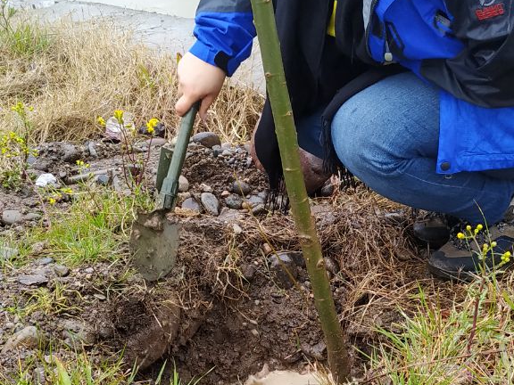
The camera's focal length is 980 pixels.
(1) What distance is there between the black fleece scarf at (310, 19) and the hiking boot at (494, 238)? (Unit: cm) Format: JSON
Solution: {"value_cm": 50.2}
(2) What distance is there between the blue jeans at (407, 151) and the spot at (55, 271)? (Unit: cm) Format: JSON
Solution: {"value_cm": 66.6}
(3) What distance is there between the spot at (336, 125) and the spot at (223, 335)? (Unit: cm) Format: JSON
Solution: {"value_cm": 46.2}
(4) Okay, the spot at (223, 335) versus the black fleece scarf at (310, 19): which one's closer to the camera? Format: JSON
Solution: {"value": "black fleece scarf at (310, 19)"}
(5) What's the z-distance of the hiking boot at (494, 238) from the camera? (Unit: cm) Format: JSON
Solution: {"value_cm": 174.9}
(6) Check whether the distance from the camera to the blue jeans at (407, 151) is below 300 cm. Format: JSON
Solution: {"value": true}
